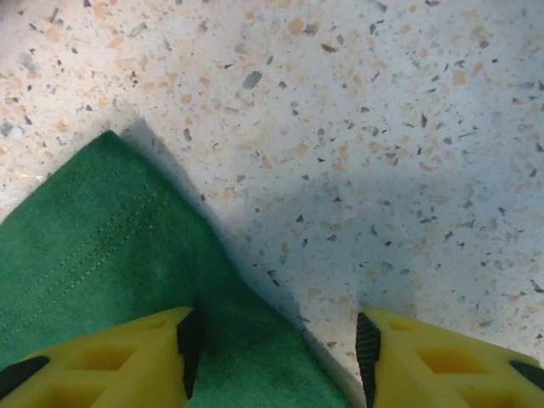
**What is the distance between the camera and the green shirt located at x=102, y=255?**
9.1 cm

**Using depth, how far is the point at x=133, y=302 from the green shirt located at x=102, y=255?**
1.6 cm

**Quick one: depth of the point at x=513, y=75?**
8.5 cm

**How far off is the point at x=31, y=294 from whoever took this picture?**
9.3 cm

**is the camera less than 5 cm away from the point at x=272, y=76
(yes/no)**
no

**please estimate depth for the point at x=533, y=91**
8.5 cm

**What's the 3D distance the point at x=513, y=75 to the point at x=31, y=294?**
14.4 cm

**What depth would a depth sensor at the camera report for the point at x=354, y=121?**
8.7 cm

